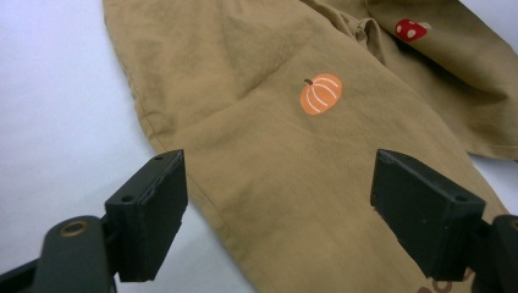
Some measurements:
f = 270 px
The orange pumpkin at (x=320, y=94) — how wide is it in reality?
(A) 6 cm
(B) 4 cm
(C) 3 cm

C

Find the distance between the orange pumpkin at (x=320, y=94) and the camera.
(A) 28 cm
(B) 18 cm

B

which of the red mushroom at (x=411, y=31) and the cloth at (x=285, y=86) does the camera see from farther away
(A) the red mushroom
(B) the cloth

A

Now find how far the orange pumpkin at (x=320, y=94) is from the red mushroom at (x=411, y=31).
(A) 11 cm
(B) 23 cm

A

